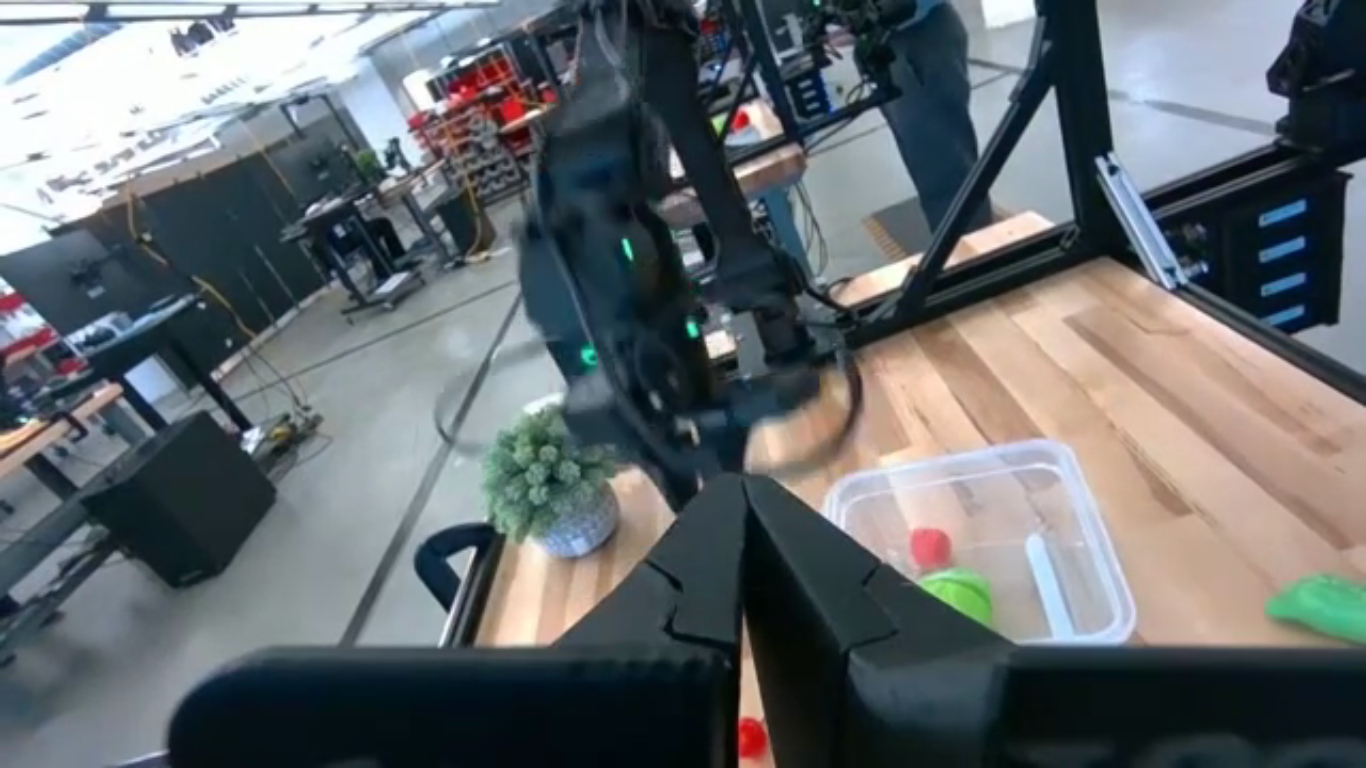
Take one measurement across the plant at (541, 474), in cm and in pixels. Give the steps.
Actual size: about 9.2 cm
Edges: (511, 427), (565, 511)
Size in pixels = sqrt((565 - 511)^2 + (511 - 427)^2) = 100 px
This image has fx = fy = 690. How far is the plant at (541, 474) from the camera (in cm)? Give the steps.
Depth = focal length * actual size / size in pixels = 690 * 9.2 / 100 = 63.5 cm
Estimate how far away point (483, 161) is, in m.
4.97
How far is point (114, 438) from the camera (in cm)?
320.5
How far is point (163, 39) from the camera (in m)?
4.08
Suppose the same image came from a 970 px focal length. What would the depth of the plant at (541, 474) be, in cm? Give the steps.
Depth = focal length * actual size / size in pixels = 970 * 9.2 / 100 = 89.2 cm
